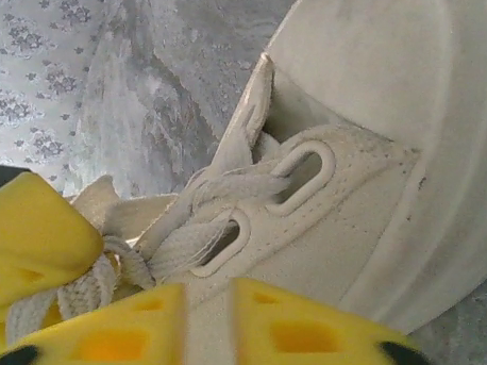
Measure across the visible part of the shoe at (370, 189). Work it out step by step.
Actual span ≈ 9.1 cm
Opposite edges: (256, 66), (467, 294)
Span in the image = √((467 - 256)² + (294 - 66)²) = 311 px
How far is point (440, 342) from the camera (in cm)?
12.2
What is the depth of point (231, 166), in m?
0.131
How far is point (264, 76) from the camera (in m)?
0.136
